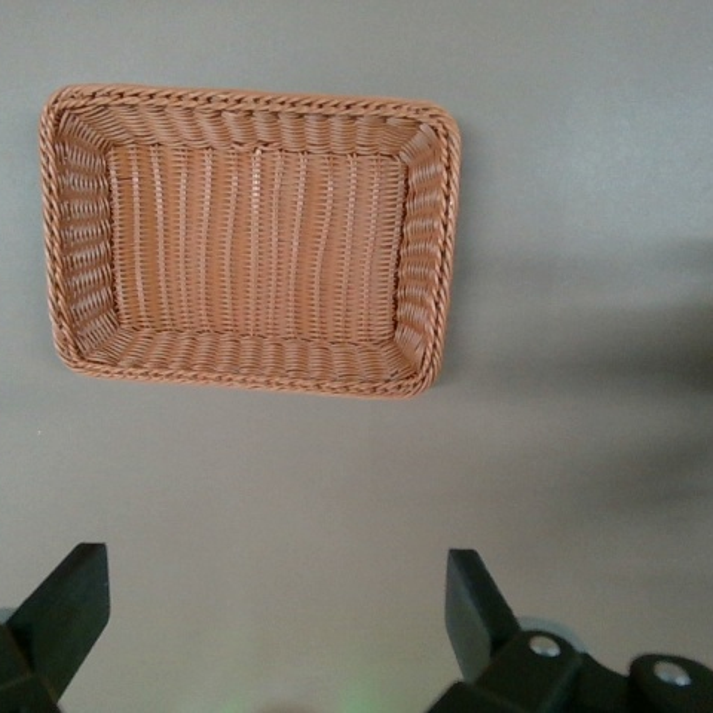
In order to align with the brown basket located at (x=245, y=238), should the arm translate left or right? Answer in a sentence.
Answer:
The brown basket located at (x=245, y=238) lies to the gripper's left.
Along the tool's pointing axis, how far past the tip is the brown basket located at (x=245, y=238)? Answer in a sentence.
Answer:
Looking down the gripper's axis, the fingertips are behind the brown basket located at (x=245, y=238) by 38.7 centimetres.
